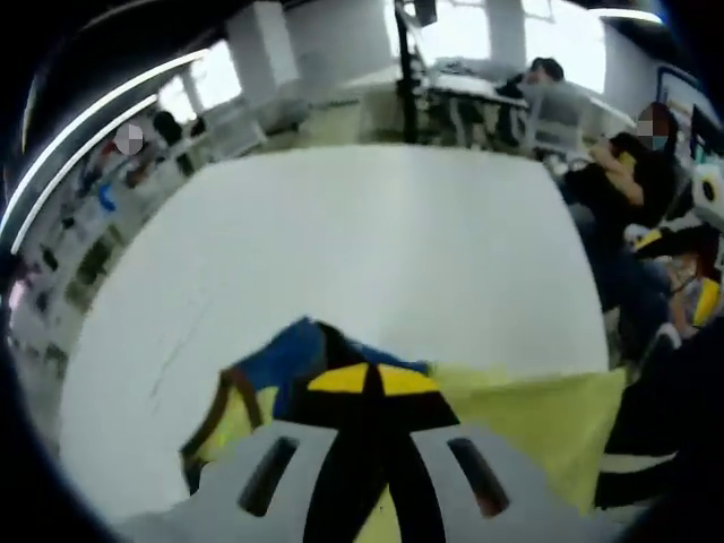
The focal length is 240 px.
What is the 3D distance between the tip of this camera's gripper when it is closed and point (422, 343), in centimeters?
12.3

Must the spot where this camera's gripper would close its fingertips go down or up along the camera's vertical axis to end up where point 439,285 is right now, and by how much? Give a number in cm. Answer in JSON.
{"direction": "up", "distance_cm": 2.6}

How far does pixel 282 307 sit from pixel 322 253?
9.5cm

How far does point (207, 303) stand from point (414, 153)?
509 mm

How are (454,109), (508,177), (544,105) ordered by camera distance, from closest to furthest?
1. (508,177)
2. (544,105)
3. (454,109)

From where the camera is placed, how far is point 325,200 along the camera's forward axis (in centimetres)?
42.1

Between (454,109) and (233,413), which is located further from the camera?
(454,109)

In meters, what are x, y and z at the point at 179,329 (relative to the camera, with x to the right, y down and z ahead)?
(-0.297, 0.101, 0.274)

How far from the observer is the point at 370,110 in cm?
180.2

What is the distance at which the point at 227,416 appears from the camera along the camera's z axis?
0.184m

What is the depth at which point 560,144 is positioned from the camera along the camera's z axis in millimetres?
1150

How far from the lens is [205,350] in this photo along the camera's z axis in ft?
0.819

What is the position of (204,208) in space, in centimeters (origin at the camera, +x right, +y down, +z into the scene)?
(-43.5, -14.5, 50.4)

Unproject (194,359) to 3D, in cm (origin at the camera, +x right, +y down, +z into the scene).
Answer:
(-24.0, 12.8, 24.1)

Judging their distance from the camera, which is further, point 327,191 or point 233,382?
point 327,191

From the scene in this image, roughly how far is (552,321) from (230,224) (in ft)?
1.837

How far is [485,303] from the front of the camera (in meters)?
0.248

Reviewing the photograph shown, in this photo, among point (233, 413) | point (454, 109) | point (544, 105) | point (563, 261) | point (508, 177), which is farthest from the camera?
point (454, 109)

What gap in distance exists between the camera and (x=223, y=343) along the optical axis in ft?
0.838

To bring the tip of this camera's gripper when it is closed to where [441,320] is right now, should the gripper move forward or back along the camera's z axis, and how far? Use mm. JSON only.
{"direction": "forward", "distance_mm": 120}

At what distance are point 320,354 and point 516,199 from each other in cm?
38.8

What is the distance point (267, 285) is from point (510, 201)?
1.338 feet

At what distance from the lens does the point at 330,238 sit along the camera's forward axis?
35.4cm

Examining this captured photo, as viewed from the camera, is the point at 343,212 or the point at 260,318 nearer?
the point at 260,318

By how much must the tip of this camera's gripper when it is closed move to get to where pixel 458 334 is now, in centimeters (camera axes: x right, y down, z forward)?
(9.3, 2.2, 10.7)

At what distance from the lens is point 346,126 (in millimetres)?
2893

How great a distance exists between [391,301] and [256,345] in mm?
170
